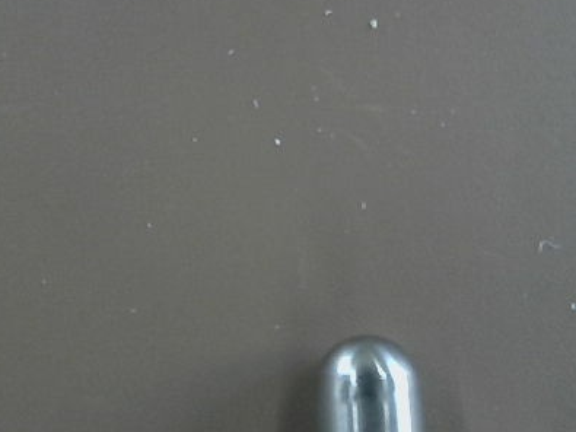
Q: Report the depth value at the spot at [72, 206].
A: 17.7 cm
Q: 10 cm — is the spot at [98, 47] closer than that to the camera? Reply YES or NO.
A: NO
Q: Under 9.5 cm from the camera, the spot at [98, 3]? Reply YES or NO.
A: NO
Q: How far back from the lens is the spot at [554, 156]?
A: 17.7 cm
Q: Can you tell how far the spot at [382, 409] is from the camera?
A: 15.6 cm
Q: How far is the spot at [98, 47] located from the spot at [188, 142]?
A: 3.5 cm
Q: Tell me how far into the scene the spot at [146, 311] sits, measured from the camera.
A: 17.4 cm
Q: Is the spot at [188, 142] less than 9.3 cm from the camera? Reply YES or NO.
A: NO
